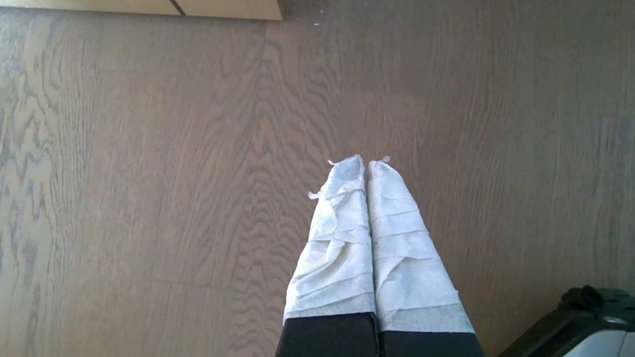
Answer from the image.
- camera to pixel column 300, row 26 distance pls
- Roughly 708 millimeters.
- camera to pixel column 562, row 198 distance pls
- Roughly 658 millimeters.
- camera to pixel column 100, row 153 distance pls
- Roughly 699 millimeters.
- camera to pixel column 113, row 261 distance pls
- Roughly 681 millimeters.
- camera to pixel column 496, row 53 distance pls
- Roughly 687 millimeters.
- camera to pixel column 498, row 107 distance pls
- Roughly 678 millimeters.
